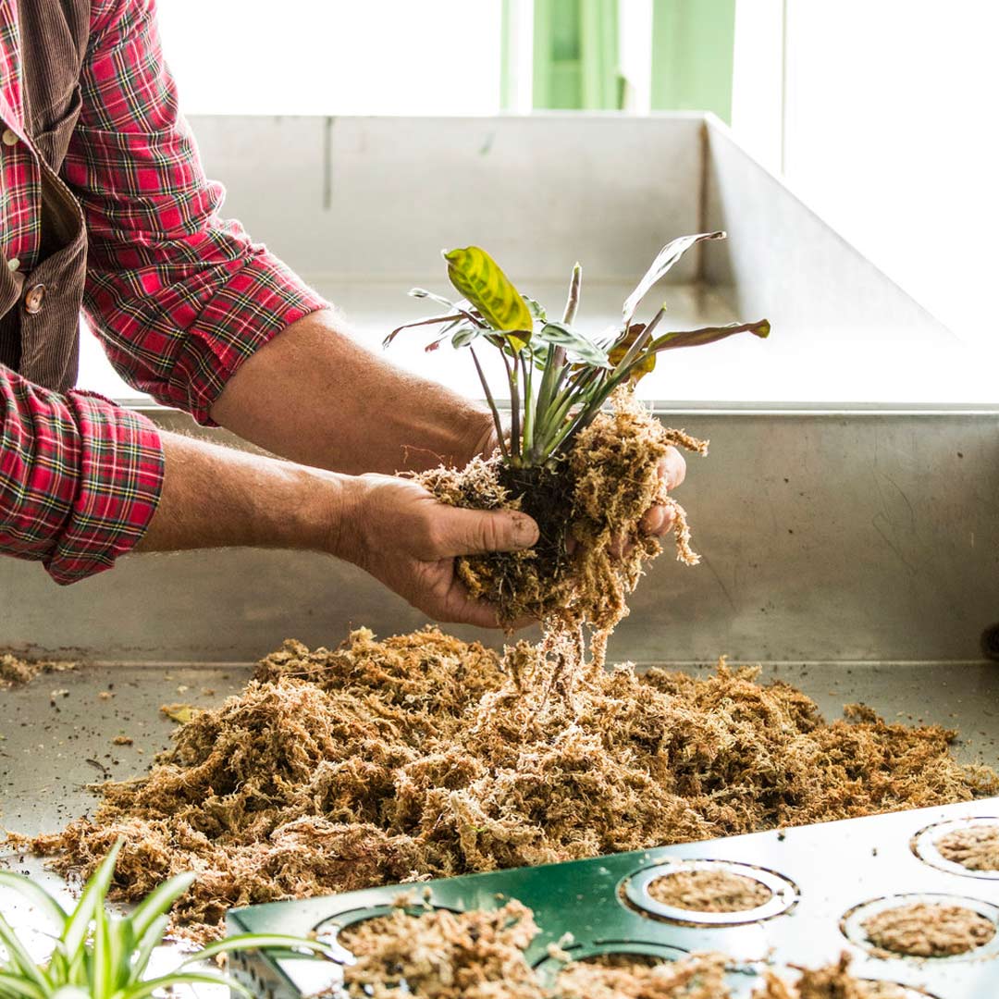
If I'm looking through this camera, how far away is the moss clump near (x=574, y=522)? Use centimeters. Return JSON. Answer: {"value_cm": 148.8}
